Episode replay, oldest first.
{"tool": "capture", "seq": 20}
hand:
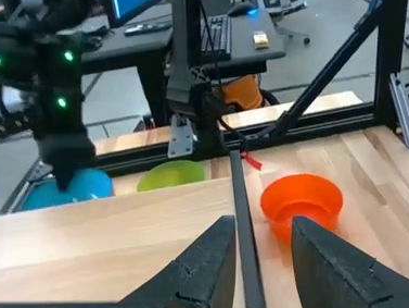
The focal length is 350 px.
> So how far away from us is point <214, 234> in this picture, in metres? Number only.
0.089
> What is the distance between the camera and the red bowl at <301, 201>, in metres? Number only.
0.545
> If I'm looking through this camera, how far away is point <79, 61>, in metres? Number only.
0.477
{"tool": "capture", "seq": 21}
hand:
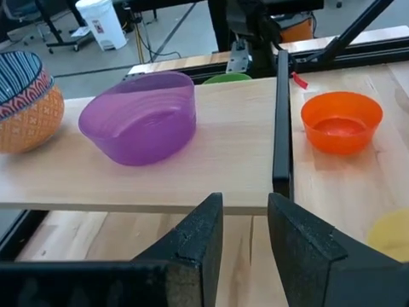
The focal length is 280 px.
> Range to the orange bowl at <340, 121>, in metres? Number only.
0.458
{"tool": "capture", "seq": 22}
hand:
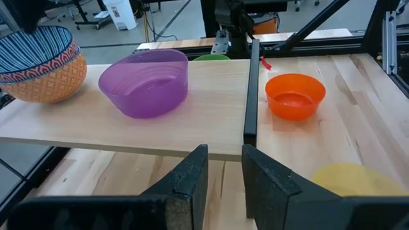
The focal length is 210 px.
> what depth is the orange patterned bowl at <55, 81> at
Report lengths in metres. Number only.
0.282
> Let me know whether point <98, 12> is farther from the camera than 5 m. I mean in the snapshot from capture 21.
no
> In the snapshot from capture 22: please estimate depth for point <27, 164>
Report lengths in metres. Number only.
0.406
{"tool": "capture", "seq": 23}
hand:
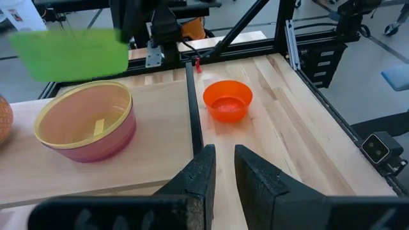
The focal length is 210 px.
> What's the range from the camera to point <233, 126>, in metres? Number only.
0.486
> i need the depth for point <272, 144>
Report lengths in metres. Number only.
0.441
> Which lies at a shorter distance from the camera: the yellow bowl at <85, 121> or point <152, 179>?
point <152, 179>
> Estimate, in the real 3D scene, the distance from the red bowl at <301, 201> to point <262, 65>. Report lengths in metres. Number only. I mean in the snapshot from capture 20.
0.588
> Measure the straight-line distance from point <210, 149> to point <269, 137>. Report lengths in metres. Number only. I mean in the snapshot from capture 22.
0.222
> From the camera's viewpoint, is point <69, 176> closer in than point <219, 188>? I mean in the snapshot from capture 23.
yes
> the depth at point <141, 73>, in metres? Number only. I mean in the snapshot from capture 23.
0.661
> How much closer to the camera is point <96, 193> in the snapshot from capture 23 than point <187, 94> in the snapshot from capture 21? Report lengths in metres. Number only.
0.041
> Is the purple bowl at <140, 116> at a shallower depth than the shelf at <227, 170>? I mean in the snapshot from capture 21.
no
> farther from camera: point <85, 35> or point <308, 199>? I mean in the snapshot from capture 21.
point <85, 35>
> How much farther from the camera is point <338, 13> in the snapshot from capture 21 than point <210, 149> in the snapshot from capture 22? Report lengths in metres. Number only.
2.652
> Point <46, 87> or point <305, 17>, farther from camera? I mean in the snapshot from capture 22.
point <305, 17>
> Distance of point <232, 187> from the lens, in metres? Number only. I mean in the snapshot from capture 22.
0.338
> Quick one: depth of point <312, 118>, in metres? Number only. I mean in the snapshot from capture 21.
0.462
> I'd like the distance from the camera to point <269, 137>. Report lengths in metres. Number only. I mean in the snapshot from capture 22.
0.403
